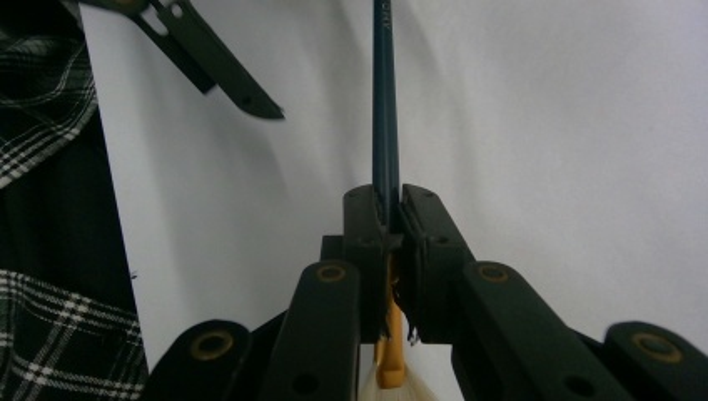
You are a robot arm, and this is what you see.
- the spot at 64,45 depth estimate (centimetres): 20
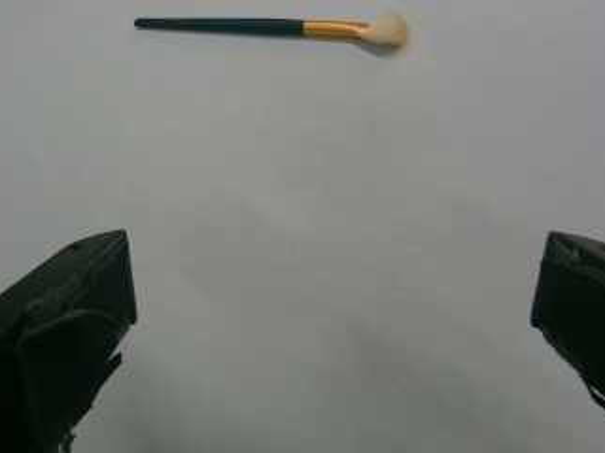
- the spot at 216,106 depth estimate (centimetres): 22
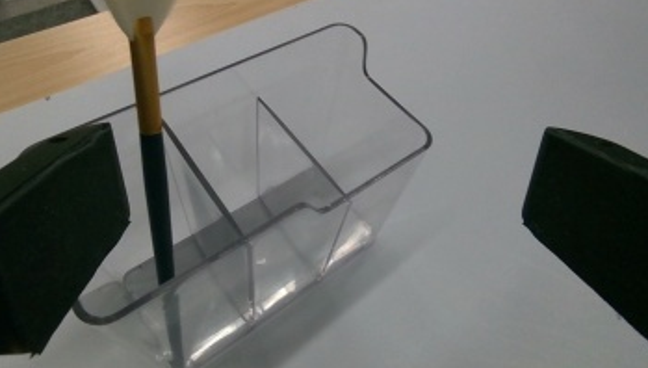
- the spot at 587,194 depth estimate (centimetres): 8
